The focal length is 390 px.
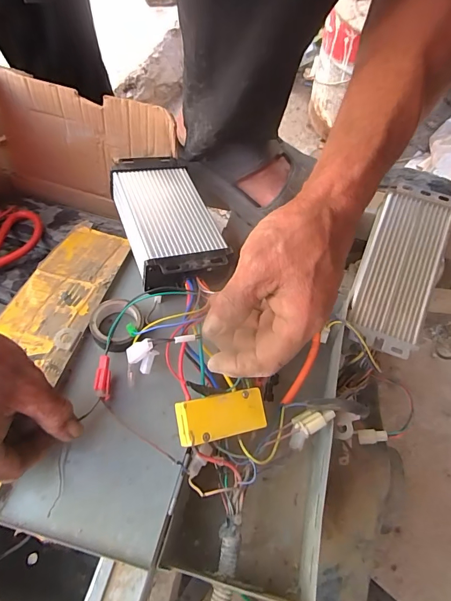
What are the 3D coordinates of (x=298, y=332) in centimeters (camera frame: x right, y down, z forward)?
(4.7, 2.1, 25.0)

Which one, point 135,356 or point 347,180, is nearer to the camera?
point 347,180

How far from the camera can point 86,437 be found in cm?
32.4

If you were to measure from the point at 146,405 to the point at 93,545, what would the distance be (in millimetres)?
110

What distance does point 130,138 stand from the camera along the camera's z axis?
46.3 cm

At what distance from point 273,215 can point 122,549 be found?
27.2 cm

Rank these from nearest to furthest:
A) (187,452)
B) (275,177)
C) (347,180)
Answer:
(347,180), (187,452), (275,177)

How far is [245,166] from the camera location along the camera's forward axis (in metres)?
0.458

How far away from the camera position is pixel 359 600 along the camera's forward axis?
0.475 m

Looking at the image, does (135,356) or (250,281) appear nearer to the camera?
(250,281)

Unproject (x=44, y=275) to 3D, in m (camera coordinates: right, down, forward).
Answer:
(-0.203, -0.028, 0.433)

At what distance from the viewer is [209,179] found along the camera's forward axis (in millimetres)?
503

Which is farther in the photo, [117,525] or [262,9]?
[117,525]

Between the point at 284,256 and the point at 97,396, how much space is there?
0.211 metres

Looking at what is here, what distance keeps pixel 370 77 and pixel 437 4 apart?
0.168 feet

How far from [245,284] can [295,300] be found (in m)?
0.034

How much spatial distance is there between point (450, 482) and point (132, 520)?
33.59 inches

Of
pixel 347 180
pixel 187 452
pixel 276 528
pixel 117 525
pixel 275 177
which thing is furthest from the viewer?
pixel 275 177

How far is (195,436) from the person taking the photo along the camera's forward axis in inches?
12.52

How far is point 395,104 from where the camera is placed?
0.241m

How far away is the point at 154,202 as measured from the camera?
42.9 centimetres

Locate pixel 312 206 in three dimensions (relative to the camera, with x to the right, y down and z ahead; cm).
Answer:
(5.5, -5.9, 24.3)

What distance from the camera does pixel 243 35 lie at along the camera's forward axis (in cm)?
27.9
